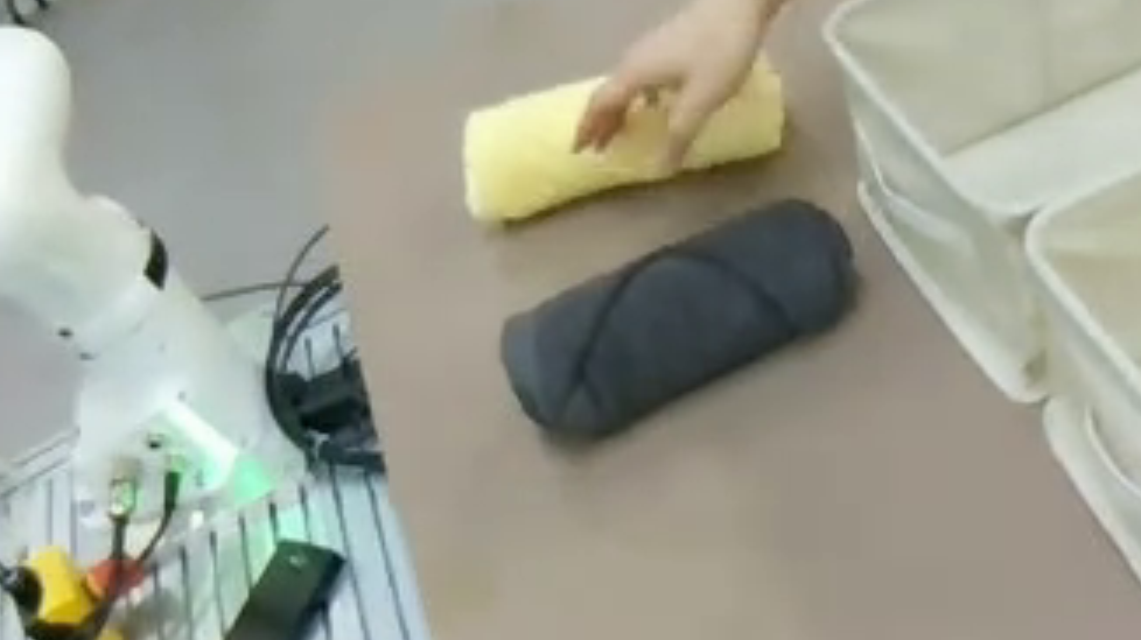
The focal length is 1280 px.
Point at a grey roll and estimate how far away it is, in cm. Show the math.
Pixel: (666, 323)
Opposite edges: (518, 397), (844, 237)
Apparent size = sqrt((844 - 518)**2 + (397 - 237)**2) = 363 px
Real size ~ 20.8 cm
Distance from the camera = focal length * real size / apparent size = 1280 * 20.8 / 363 = 73.3 cm
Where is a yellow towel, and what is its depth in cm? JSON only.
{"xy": [526, 173], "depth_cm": 85.6}
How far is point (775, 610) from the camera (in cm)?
64.9
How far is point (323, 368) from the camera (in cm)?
105.3
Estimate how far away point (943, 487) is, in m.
0.665
